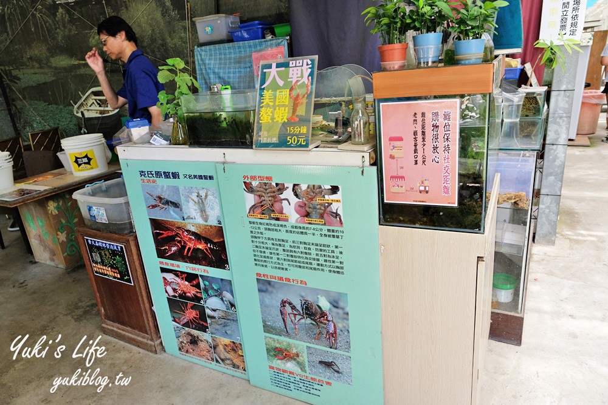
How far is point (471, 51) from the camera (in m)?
1.219
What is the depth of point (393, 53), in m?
1.276
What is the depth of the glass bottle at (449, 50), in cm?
131.0
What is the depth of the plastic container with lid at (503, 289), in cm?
212.7
